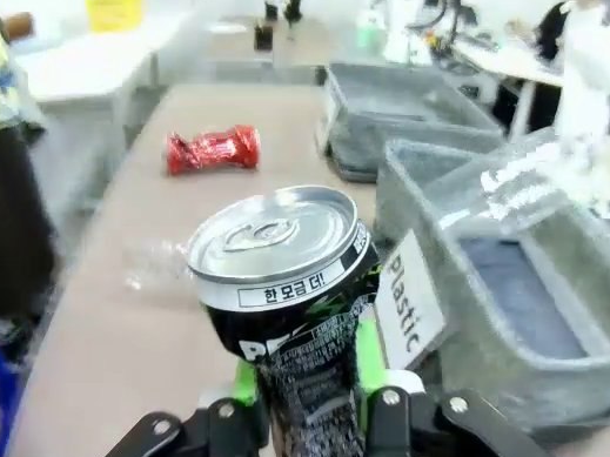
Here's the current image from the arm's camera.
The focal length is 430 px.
3D dist the surface at 487,371 to the black-and-silver can at 294,296: 17.3 centimeters
estimated depth of the surface at 444,410: 9.3 centimeters
depth of the surface at 538,51: 220.4 centimeters
closer: the black-and-silver can at 294,296 or the surface at 121,45: the black-and-silver can at 294,296
nearer item, the surface at 242,9 vs the surface at 570,405: the surface at 570,405
the surface at 487,371 depth (from camera): 22.1 centimeters
